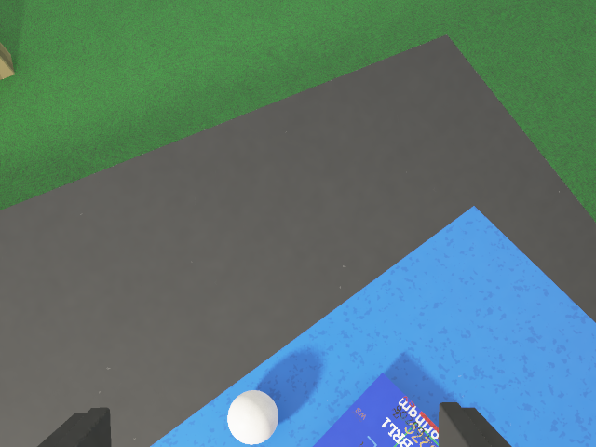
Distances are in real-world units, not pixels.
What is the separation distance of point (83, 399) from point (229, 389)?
13.9 cm

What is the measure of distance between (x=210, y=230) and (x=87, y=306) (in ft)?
0.48

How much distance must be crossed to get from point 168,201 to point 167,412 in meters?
0.22

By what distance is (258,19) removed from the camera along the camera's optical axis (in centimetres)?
194.2

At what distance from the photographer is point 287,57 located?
72.50 inches

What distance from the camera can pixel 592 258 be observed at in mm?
460

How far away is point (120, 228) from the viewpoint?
52.1 cm

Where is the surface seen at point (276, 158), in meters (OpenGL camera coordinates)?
(-0.025, 0.073, -0.541)

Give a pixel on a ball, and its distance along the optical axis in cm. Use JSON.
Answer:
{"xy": [252, 417], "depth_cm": 38.7}

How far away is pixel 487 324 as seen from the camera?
44.3 cm

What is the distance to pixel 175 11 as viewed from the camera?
200.5 centimetres

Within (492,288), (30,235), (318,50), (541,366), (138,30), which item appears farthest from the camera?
(138,30)

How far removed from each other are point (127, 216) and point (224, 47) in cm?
153.4

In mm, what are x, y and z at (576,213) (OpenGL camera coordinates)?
(280, 10, -481)

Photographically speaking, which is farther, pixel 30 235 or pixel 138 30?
pixel 138 30

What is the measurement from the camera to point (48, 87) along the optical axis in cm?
188.9

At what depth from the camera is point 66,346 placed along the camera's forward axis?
471 mm

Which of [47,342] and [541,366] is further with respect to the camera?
[47,342]
